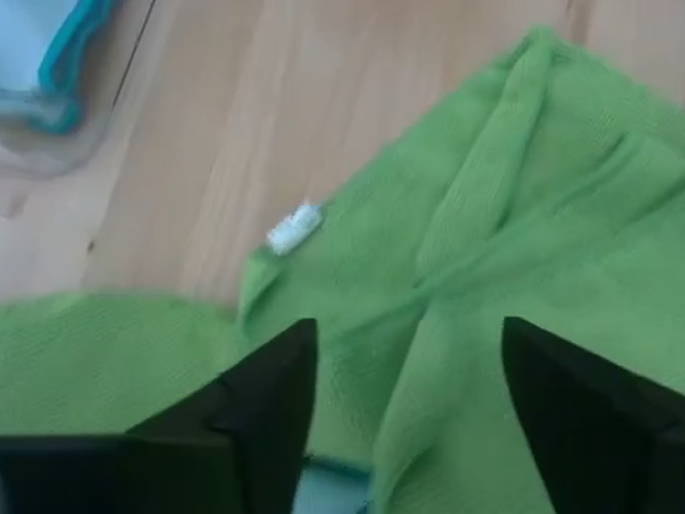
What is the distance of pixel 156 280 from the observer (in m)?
0.20

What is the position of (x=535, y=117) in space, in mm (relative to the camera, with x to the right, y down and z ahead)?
(73, -53, 171)

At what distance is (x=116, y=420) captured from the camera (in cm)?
15.5

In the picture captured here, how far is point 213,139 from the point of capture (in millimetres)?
215

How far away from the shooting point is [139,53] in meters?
0.24

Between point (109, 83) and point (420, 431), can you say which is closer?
point (420, 431)

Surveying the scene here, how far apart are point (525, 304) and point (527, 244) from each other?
0.02 metres

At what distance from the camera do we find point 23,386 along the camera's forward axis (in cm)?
15.2

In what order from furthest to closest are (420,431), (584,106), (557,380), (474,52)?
(474,52), (584,106), (420,431), (557,380)

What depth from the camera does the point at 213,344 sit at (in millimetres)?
172

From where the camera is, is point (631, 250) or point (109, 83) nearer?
point (631, 250)

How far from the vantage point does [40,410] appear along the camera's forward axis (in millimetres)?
150

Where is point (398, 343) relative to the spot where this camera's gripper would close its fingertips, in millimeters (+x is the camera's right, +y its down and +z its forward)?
(3, 10, 49)

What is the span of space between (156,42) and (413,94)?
0.14 metres

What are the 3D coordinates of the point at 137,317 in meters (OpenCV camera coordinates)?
(-0.076, 0.023, 0.177)

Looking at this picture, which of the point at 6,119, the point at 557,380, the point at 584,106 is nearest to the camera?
the point at 557,380

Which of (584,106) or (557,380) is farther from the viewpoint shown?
(584,106)

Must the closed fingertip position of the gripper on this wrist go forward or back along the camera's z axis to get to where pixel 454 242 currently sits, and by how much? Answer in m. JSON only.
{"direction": "forward", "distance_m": 0.054}

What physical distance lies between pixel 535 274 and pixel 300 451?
101mm

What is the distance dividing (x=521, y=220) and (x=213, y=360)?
12.0 cm

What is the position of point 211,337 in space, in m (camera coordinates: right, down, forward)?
(-0.048, 0.030, 0.173)

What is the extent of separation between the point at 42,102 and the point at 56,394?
0.14 metres

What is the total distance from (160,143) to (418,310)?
14.7 centimetres

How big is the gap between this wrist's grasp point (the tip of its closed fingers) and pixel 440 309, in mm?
48

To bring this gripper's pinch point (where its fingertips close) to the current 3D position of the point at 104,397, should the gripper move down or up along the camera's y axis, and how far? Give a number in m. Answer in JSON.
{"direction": "down", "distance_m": 0.027}

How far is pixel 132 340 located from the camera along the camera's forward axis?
17.0cm

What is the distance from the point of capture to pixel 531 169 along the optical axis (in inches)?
6.61
